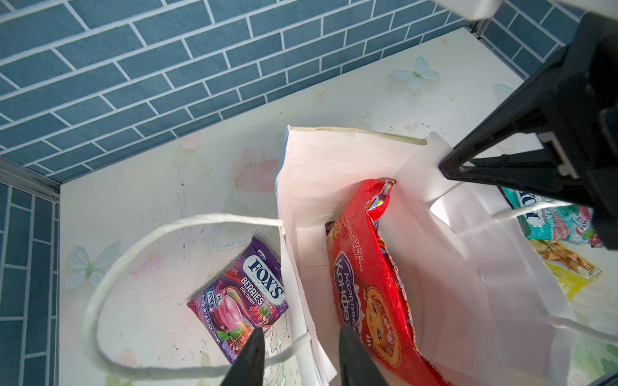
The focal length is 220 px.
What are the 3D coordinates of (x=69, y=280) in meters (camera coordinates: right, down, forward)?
(-0.454, 0.134, 0.421)

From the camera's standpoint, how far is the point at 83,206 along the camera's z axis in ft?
1.569

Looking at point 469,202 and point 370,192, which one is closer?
point 469,202

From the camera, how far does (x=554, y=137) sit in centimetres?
9.2

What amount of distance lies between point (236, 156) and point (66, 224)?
0.385 metres

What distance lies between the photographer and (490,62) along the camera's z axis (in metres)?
0.554

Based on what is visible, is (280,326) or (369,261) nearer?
(369,261)

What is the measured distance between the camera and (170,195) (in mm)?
474

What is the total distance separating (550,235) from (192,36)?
697 millimetres

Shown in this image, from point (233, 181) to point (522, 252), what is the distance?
45.3cm

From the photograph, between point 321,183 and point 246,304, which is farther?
point 246,304

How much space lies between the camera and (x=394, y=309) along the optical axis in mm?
192

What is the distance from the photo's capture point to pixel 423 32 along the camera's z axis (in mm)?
594

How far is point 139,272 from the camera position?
0.419 m

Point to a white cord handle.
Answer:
(110, 273)

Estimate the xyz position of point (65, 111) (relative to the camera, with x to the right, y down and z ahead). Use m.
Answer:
(-0.454, -0.174, 0.415)

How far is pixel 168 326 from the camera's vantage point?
1.256ft

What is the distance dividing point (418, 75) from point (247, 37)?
42.5cm
